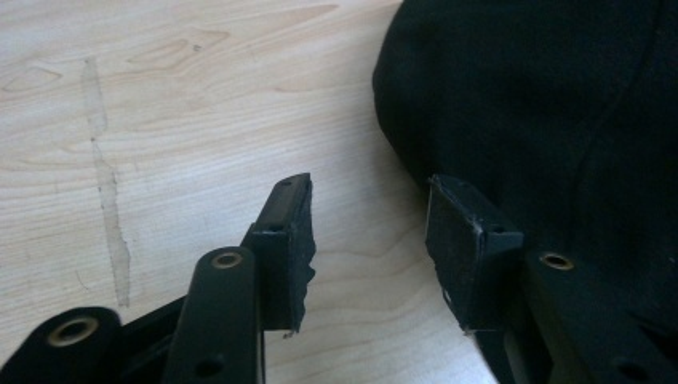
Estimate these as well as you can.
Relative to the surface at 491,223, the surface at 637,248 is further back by 3.0 cm.
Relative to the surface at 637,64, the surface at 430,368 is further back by 4.0 cm.
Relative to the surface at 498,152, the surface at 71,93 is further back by 7.4 cm.
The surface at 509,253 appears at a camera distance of 7.4 cm.
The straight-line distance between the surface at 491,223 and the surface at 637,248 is 6.7 cm.
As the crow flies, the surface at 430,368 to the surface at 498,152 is 9.8 cm.
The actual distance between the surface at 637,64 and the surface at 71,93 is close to 27.1 cm.
